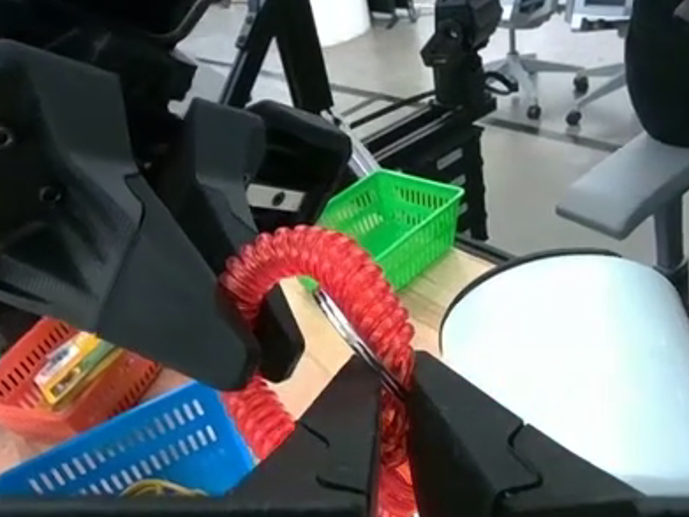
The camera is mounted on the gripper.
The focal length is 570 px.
> How far back is point <640, 161> relative to point <321, 251>, as seen by the camera? Roughly is fine. Write numbers in words.
Forty-eight centimetres
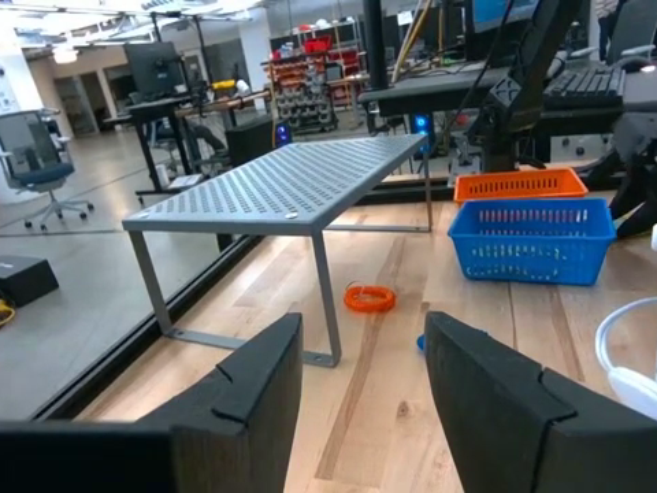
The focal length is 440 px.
> How far back is point <568, 137> relative to point <381, 384>, as seen by the camera? Roughly is fine. Write numbers in words.
Seventy centimetres
